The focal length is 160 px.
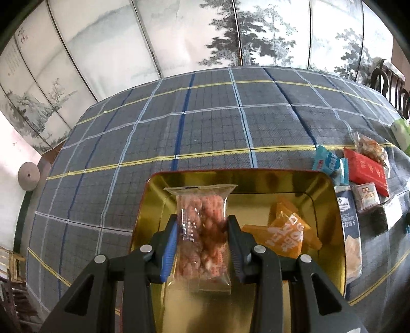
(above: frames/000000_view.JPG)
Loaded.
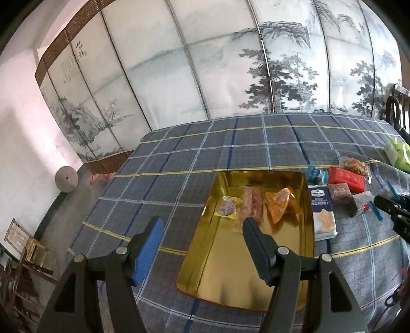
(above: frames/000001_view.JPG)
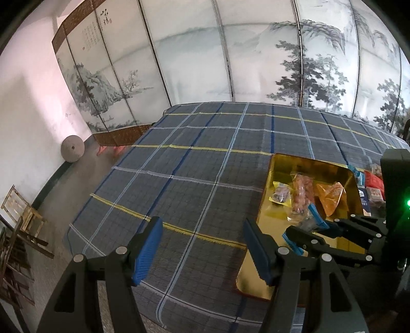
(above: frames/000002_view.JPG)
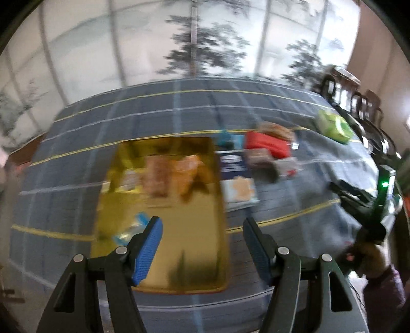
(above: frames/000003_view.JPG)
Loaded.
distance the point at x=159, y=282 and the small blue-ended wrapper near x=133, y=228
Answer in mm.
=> 88
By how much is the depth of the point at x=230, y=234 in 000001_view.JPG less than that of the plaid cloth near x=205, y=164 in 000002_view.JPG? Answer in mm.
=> 94
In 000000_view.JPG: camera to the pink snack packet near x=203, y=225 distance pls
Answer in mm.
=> 106
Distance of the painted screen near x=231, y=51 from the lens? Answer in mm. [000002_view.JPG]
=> 758
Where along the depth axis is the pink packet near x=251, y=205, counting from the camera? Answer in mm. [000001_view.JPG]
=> 272
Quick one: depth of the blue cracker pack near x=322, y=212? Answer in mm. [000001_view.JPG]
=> 211
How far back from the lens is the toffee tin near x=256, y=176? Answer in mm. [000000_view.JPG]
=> 137
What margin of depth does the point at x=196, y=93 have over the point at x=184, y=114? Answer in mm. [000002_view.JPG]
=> 470
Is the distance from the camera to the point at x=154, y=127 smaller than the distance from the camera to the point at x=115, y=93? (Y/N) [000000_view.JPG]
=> Y
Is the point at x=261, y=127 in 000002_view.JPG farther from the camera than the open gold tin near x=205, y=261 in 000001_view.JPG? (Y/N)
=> Y
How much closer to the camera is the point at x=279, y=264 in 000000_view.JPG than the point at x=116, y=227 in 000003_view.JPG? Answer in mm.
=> 156
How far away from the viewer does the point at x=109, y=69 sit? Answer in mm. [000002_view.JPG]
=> 1008
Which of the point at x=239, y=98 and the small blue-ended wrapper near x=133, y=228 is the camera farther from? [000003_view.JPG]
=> point at x=239, y=98
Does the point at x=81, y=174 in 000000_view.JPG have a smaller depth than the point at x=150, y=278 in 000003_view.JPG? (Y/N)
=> N
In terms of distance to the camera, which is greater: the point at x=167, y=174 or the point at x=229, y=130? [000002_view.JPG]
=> point at x=229, y=130
